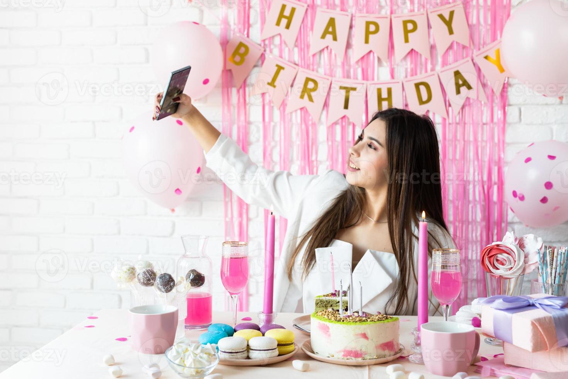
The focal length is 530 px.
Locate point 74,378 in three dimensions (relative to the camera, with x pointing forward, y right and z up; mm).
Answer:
(928, -369, -332)

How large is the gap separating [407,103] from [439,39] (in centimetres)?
30

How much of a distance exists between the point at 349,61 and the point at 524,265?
118 centimetres

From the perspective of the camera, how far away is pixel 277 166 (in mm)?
2357

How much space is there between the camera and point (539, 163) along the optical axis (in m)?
1.94

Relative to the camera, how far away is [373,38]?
2.28 m

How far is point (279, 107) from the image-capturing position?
2342mm

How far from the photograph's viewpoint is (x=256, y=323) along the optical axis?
1.30 metres

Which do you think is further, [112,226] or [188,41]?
[112,226]

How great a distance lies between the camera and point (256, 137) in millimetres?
2371

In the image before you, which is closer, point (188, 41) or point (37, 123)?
point (188, 41)

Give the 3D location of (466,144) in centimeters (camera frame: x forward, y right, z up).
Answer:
(226, 78, 19)

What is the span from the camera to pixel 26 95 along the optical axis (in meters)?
2.50

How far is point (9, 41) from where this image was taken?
2.49 m

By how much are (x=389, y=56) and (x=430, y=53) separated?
0.58 feet

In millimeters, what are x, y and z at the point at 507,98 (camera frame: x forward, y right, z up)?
(2236, 947, 388)

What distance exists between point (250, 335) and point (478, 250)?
151 cm

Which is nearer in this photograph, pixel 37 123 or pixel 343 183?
pixel 343 183

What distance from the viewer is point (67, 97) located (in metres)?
2.48

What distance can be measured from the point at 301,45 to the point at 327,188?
0.72 m

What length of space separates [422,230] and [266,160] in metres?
1.37
